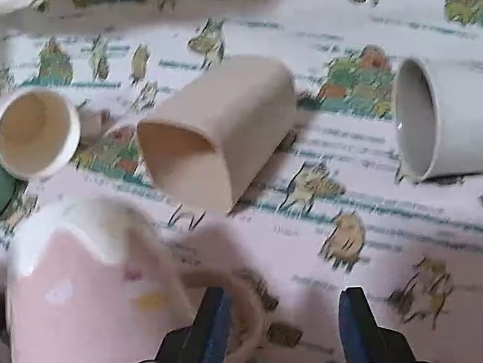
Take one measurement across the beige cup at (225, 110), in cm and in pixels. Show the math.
True size ≈ 11.9 cm
Opposite edges: (164, 192), (266, 57)
Apparent size = √((266 − 164)² + (192 − 57)²) = 169 px
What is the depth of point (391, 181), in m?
0.258
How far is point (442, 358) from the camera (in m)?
0.163
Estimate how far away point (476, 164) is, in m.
0.225
